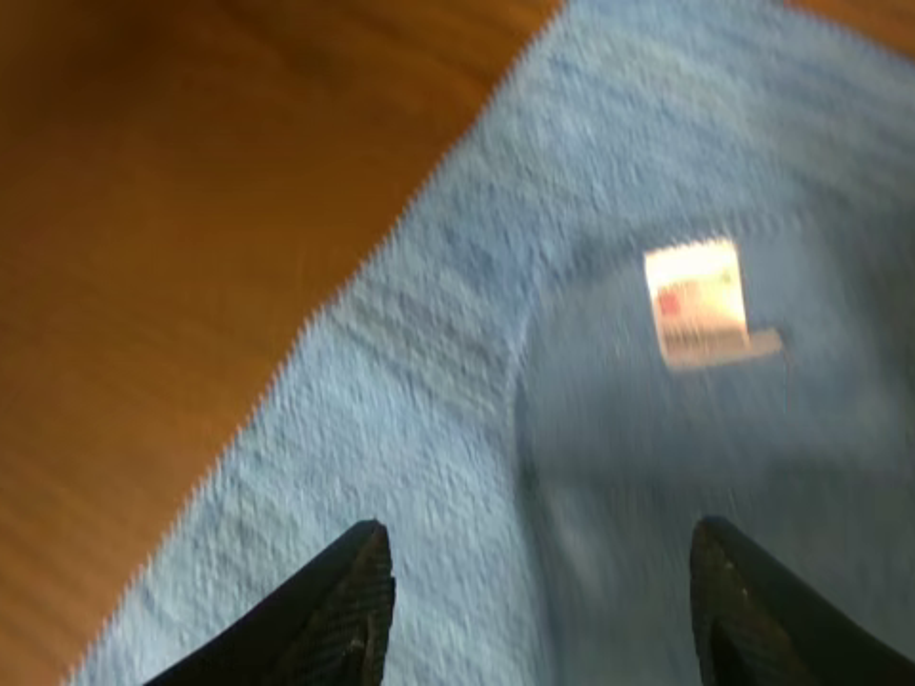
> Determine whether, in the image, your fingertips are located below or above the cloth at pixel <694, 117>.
below
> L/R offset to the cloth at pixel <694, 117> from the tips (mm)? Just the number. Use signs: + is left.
-40
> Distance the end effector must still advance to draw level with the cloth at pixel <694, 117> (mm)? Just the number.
95
